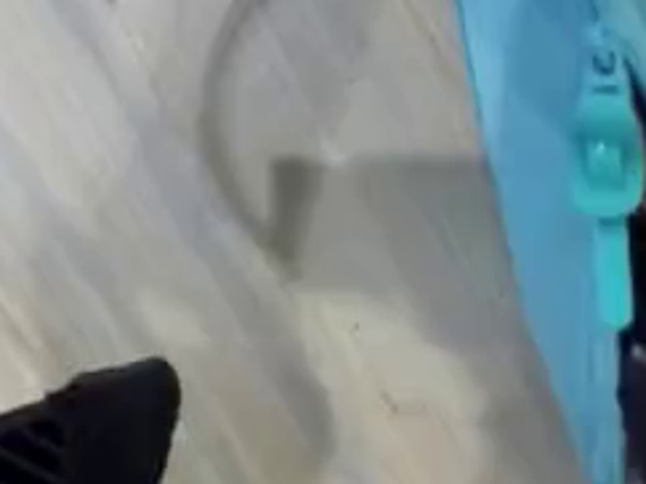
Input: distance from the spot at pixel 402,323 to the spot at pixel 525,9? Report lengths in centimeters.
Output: Approximately 14.7 cm.
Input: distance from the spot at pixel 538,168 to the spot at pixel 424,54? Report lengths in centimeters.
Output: Approximately 7.8 cm.
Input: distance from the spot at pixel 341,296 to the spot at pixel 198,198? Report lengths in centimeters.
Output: Approximately 6.5 cm.
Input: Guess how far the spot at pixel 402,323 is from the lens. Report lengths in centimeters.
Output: 37.0 cm.
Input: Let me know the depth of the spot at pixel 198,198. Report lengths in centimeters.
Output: Roughly 36.9 cm.
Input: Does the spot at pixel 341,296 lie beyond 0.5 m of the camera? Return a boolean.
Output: false
